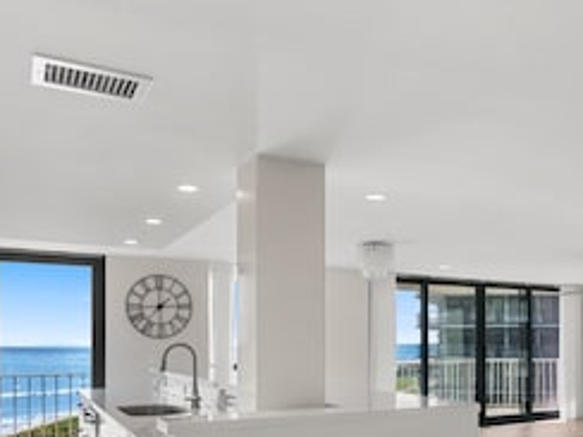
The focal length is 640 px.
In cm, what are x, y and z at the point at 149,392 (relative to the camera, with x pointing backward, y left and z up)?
(-598, 131, -167)

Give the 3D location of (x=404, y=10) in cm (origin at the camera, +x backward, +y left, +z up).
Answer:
(-163, -29, 49)

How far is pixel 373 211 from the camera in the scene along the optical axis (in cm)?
431

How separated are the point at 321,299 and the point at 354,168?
2.18 feet

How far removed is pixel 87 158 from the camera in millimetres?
3110

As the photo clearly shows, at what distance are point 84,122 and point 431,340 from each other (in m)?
7.24

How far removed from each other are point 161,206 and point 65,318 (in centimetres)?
330

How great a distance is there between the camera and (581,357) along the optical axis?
9435 mm

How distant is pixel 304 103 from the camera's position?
2.27 m

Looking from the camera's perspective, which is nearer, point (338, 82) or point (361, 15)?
point (361, 15)

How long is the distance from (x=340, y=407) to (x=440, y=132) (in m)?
1.20

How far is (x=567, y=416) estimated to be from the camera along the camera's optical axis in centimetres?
919

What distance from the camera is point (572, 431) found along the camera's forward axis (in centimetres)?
812

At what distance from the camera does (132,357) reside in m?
6.73

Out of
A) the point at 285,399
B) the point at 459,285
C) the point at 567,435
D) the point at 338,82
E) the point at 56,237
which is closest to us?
the point at 338,82

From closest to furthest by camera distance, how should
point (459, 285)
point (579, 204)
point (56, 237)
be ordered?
point (579, 204), point (56, 237), point (459, 285)

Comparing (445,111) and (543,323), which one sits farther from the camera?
(543,323)

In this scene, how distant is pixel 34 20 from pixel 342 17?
2.52 ft

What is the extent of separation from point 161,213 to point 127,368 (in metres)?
2.91

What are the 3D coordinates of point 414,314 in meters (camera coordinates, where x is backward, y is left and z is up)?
(-8.87, -1.79, -1.39)

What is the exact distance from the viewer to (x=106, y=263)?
6.88 m

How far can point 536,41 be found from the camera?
1.74 metres

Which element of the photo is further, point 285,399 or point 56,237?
point 56,237
